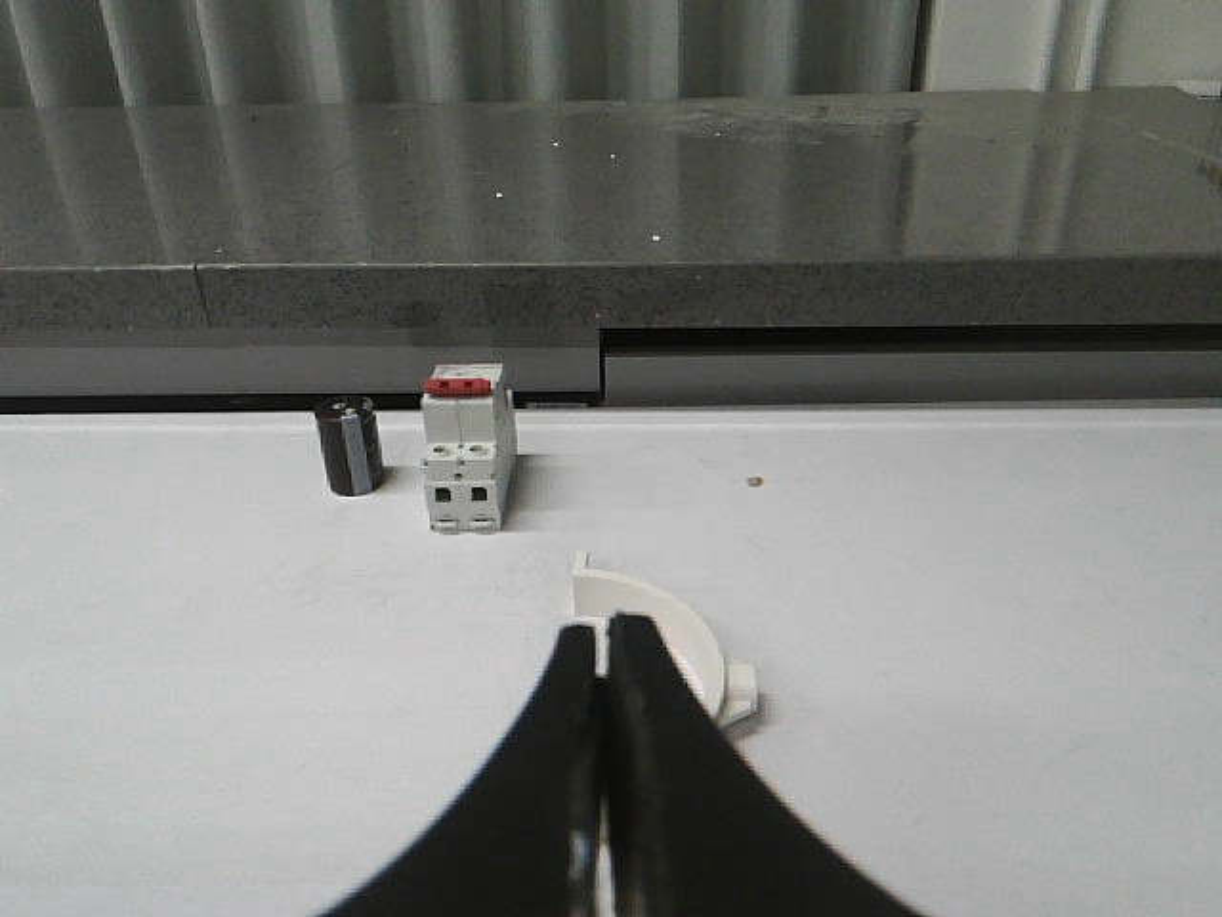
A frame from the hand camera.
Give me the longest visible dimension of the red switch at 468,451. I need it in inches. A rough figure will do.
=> ~3 inches
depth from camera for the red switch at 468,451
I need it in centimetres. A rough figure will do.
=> ~45 centimetres
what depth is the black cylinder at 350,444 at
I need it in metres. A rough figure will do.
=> ~0.48 metres
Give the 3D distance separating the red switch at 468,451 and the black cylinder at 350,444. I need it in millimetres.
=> ~74 millimetres
